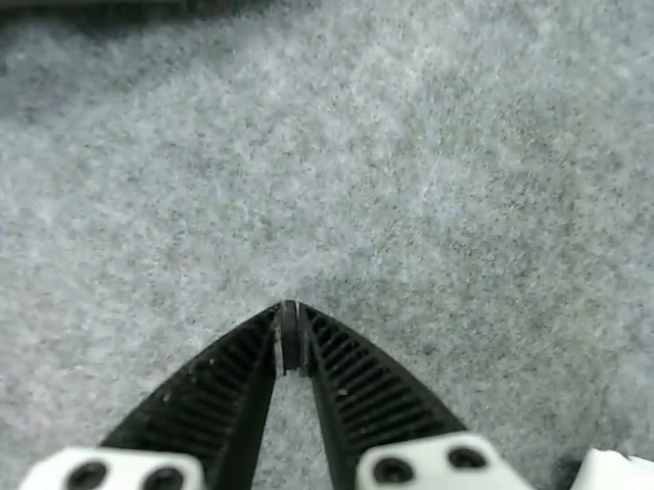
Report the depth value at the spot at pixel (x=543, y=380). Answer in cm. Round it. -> ~15cm
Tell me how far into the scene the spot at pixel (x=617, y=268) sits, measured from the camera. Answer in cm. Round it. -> ~16cm
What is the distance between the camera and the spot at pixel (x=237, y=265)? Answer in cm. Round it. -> ~14cm
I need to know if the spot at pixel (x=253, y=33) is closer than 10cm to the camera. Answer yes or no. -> no
